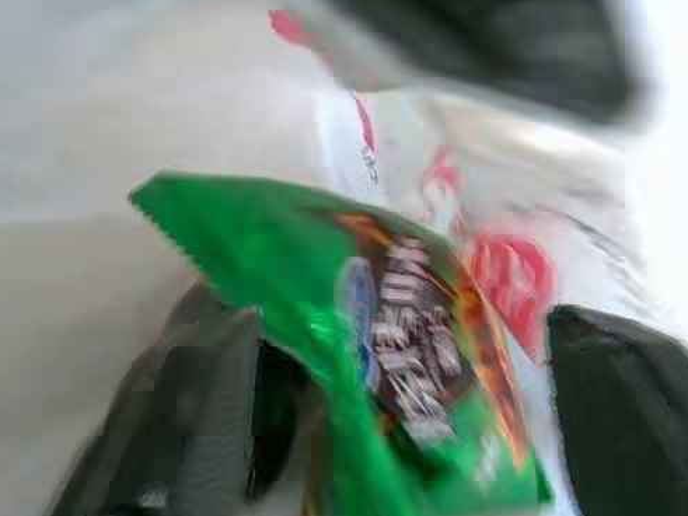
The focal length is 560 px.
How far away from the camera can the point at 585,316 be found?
3.63 inches

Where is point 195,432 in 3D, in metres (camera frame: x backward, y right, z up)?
(-0.065, -0.018, -0.021)

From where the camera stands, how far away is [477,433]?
5.37 inches

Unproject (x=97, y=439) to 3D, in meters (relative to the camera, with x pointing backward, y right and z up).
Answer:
(-0.064, -0.029, -0.021)

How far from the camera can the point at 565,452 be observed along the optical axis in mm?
93

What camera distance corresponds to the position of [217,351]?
0.08 meters

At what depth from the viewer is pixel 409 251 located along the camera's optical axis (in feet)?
0.48

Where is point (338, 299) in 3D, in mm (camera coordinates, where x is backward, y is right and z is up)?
(-115, -1, -9)

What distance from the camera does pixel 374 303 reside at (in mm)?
126

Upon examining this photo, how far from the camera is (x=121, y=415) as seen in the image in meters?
0.07

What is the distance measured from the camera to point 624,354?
75 millimetres

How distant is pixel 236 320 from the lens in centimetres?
8.9
